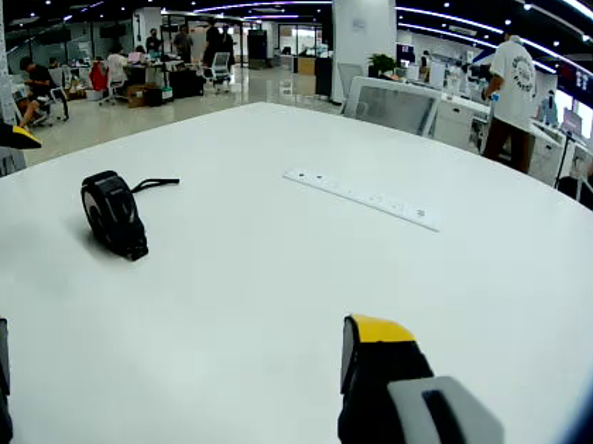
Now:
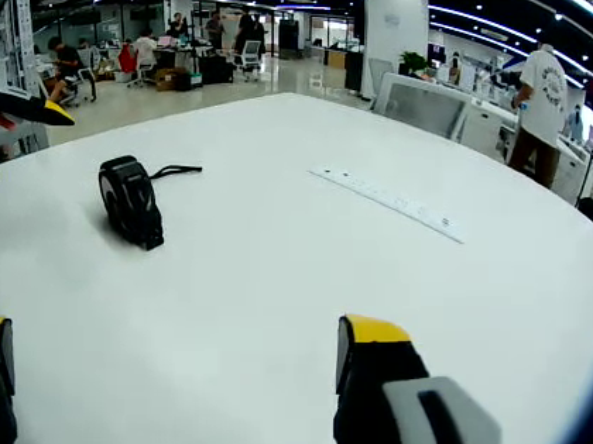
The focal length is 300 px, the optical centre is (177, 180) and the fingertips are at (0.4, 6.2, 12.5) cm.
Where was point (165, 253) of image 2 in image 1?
[151, 262]
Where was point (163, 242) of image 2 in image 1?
[147, 252]
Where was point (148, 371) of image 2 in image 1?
[143, 374]
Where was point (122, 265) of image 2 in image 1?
[108, 276]
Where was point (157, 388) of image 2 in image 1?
[152, 390]
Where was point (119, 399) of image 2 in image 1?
[115, 403]
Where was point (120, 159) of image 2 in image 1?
[102, 175]
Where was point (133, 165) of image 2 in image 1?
[114, 179]
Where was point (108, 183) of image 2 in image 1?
[91, 198]
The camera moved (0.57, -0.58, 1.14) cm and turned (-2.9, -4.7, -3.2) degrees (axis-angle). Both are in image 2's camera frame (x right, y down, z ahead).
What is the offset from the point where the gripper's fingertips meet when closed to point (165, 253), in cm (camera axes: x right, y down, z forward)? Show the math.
Match in image 1: (151, 262)
Lens distortion: small
With the camera's turn undone = (151, 262) rotated by (2.9, 4.7, 3.2) degrees = (172, 245)
Disparity in y = 245 - 253 = -8 px, too small to triangulate
Depth: about 32.1 cm
Right of the camera: about -1.3 cm
Down from the camera: about 8.0 cm
From the fingertips = (right, down, depth) - fingertips = (-1.3, 8.0, 32.1) - (0.4, 6.2, 12.5) = (-1.7, 1.8, 19.6) cm
Would the fingertips close on that exact spot? no
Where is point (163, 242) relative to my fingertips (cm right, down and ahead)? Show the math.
Match in image 1: (147, 252)
Lens distortion: small
With the camera's turn undone = (147, 252) rotated by (2.9, 4.7, 3.2) degrees = (168, 235)
Disparity in y = 235 - 242 = -7 px, too small to triangulate
Depth: about 33.4 cm
Right of the camera: about -1.7 cm
Down from the camera: about 7.0 cm
From the fingertips = (right, down, depth) - fingertips = (-1.7, 7.0, 33.4) - (0.4, 6.2, 12.5) = (-2.1, 0.8, 20.9) cm
Would the fingertips close on that exact spot? no
